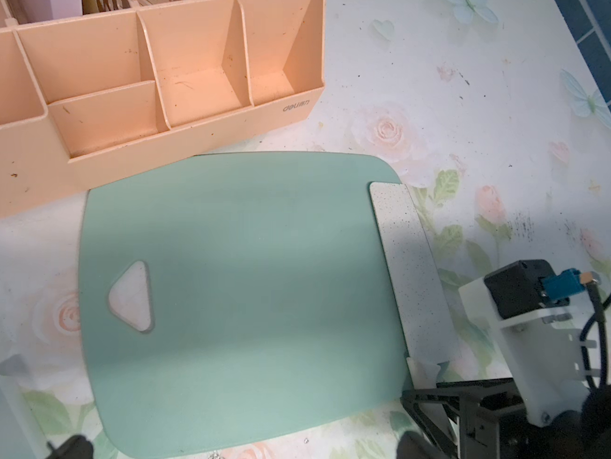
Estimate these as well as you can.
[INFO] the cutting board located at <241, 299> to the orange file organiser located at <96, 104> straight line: 0.185 m
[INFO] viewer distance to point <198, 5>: 0.235 m
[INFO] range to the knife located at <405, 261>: 0.357 m
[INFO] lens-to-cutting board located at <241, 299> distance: 0.273 m
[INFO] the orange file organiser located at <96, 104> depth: 0.213 m
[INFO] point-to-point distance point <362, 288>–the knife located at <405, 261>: 0.061 m
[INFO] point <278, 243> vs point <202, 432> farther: point <278, 243>
